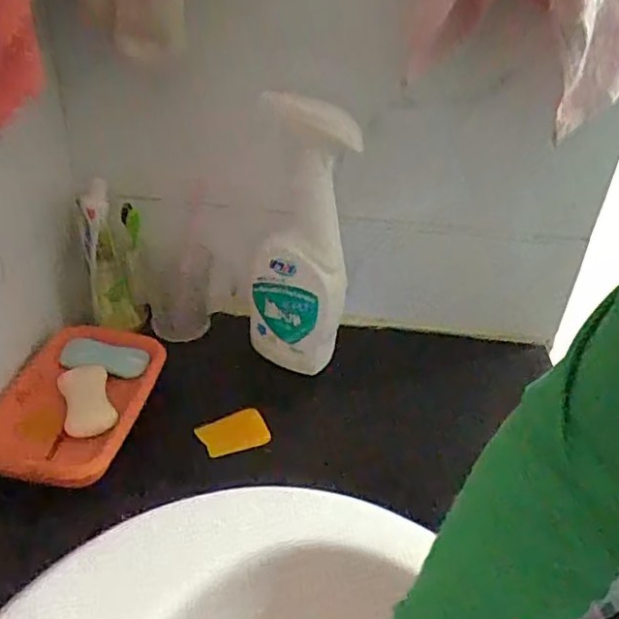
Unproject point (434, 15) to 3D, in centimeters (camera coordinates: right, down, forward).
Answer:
(9.3, -21.7, 46.9)

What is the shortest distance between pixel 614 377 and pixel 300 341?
0.362 metres

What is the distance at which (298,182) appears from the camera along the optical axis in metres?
0.550

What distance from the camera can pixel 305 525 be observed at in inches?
19.99

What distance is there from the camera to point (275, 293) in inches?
24.94

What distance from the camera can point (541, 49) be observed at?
0.527m

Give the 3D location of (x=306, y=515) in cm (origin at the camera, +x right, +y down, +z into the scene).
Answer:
(-0.2, 16.9, 51.6)

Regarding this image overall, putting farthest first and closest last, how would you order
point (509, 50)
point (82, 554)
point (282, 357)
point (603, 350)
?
point (282, 357), point (509, 50), point (82, 554), point (603, 350)

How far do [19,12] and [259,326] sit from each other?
34.6 centimetres

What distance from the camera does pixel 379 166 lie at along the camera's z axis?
23.74 inches

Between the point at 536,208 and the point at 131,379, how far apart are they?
0.434m

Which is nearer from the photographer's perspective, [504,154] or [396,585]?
[396,585]

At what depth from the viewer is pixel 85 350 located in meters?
0.627

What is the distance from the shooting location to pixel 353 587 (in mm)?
503

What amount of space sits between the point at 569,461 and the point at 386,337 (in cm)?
41.2

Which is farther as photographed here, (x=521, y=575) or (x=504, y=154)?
(x=504, y=154)

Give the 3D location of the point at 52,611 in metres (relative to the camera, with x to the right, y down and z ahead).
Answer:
(-0.174, 0.205, 0.428)

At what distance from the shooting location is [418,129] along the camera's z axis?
0.609 m

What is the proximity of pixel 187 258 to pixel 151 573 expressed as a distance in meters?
0.327

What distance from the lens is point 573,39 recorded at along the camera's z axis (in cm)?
45.6

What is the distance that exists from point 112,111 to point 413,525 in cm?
47.6

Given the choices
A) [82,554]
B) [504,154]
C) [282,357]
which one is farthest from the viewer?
[282,357]

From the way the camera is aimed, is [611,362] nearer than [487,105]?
Yes
